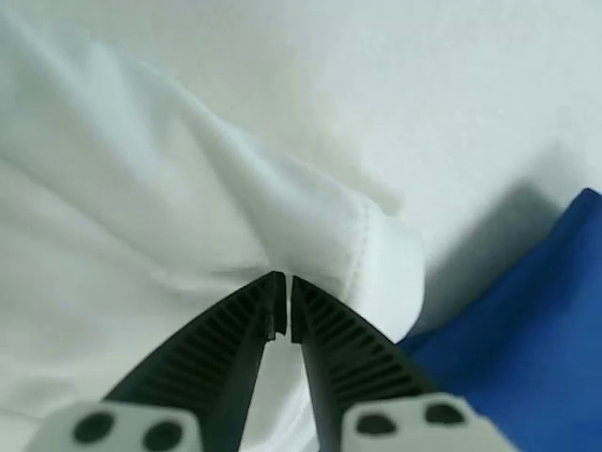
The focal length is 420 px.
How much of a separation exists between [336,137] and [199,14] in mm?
50

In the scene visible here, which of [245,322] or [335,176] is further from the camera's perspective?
[335,176]

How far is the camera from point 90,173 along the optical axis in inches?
4.69

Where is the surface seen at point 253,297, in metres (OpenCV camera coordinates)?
(-0.016, 0.020, 0.119)

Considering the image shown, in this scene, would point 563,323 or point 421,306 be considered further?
point 421,306

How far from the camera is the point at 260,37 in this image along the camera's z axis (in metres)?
0.117

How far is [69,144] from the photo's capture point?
0.116 m

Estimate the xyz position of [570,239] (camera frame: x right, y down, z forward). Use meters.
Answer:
(0.075, 0.004, 0.123)

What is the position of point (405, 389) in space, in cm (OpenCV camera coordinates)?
(1.9, 3.3, 8.7)

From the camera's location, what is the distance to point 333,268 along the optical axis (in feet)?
0.433

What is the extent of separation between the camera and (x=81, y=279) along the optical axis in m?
0.128

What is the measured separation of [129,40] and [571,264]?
13.7 cm

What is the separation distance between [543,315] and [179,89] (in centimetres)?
12.0

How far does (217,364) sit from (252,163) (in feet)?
0.190

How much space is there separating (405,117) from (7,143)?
0.371ft

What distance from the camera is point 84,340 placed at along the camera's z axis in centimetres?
13.1

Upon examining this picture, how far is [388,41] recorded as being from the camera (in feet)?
0.401

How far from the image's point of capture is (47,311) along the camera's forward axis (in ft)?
0.418

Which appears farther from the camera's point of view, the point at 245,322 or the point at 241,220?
the point at 241,220

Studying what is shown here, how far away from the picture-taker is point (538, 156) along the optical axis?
5.41 inches

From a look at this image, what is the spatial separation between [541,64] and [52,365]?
17.6cm
